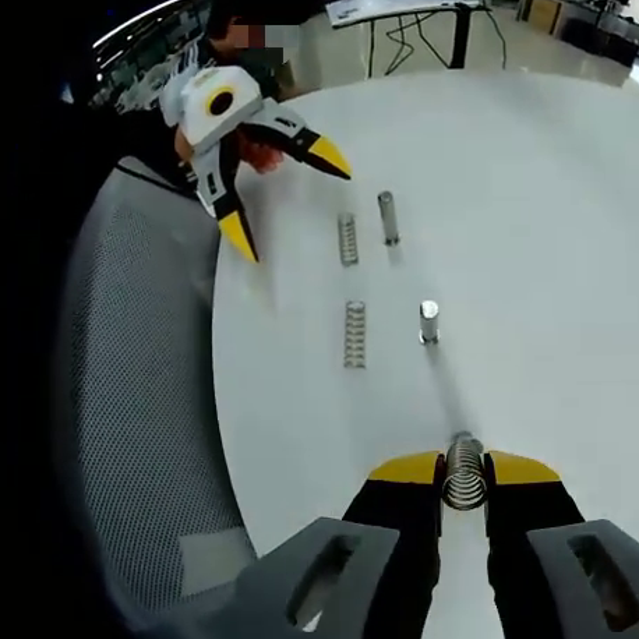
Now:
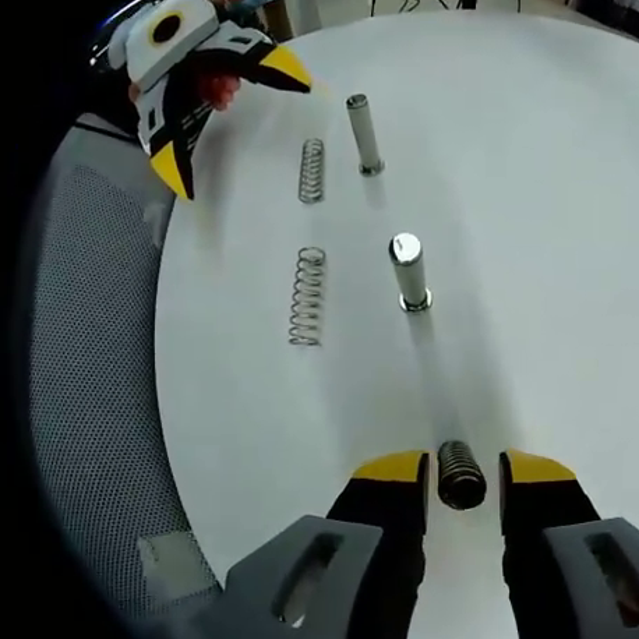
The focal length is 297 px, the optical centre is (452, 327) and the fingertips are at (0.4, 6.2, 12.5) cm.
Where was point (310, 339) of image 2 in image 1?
[358, 363]
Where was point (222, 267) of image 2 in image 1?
[275, 316]
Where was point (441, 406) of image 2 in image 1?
[451, 412]
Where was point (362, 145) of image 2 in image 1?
[389, 225]
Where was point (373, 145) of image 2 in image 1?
[394, 223]
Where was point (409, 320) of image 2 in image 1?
[426, 351]
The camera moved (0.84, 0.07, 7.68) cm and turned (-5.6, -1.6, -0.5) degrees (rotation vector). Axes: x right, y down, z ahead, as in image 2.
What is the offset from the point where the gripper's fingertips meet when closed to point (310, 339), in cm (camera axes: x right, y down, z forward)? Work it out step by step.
In image 1: (358, 363)
Lens distortion: too large to triangulate
Depth ≈ 14.5 cm
Right of the camera ≈ -7.6 cm
Down from the camera ≈ 0.6 cm
From the fingertips = (right, down, depth) - fingertips = (-7.6, 0.6, 14.5) - (0.4, 6.2, 12.5) = (-8.0, -5.6, 2.0) cm
Between the fingers? no
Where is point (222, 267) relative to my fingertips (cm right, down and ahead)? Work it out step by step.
In image 1: (275, 316)
Lens distortion: too large to triangulate
Depth ≈ 15.3 cm
Right of the camera ≈ -15.6 cm
Down from the camera ≈ -4.1 cm
From the fingertips = (right, down, depth) - fingertips = (-15.6, -4.1, 15.3) - (0.4, 6.2, 12.5) = (-16.0, -10.3, 2.8) cm
Between the fingers? no
